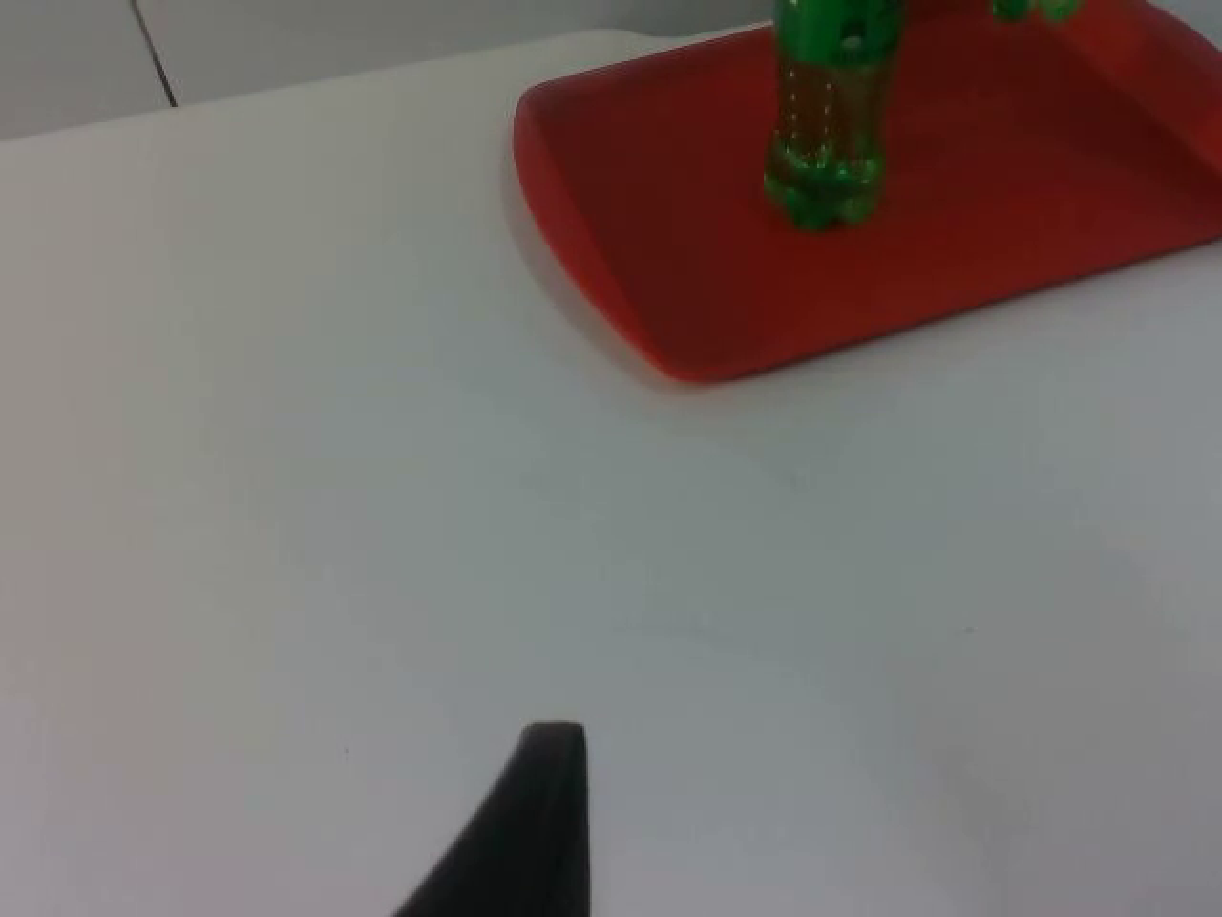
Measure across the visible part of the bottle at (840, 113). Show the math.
Real span ≈ 4.8 cm
Endpoints: (781, 110), (882, 116)
Span in the image = sqrt((882 - 781)^2 + (116 - 110)^2) = 101 px
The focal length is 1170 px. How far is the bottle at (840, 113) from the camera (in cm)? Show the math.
Distance = focal length * real span / span in the image = 1170 * 4.8 / 101 = 55.6 cm
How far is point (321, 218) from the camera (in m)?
0.63
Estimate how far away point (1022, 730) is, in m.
0.43
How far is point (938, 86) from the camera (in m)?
0.68
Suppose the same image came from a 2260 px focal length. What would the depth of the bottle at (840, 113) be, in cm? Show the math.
Distance = focal length * real span / span in the image = 2260 * 4.8 / 101 = 107.4 cm
